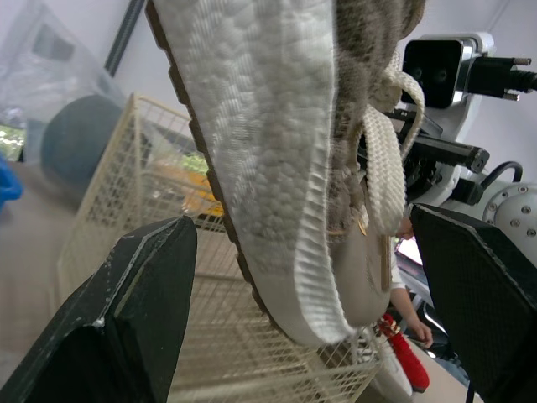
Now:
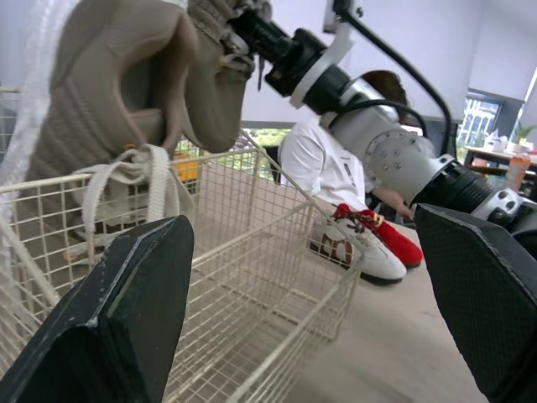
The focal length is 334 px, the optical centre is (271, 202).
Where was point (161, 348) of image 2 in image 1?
on the gripper
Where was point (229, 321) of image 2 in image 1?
[242, 375]
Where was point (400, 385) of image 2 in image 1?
out of view
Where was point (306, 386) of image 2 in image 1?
out of view
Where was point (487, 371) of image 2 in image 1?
on the gripper
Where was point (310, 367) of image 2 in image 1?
out of view
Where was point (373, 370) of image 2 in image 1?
out of view
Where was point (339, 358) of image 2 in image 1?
out of view
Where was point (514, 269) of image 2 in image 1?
on the gripper
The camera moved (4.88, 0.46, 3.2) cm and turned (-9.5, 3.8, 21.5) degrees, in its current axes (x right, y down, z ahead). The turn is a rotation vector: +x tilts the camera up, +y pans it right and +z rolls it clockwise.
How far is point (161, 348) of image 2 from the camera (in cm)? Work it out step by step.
Same point in image 1: it moves with the camera, so can't triangulate
Depth by eye: about 7.2 cm
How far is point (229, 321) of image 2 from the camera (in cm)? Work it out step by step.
Same point in image 1: (242, 375)
Lens distortion: small
Without the rotation = (242, 375) rotated by (9.5, -3.8, -21.5) degrees = (274, 314)
Shift in x = 274 - 229 = 45 px
Pixels from centre = 274 - 271 = 3 px
Depth = (focal length * move right - pixels from centre * move ahead) / shift = (334 * 4.88 - 3 * 3.2) / 45 = (1629.92 - 9.6) / 45 = 1620.32 / 45 = 36.0 cm
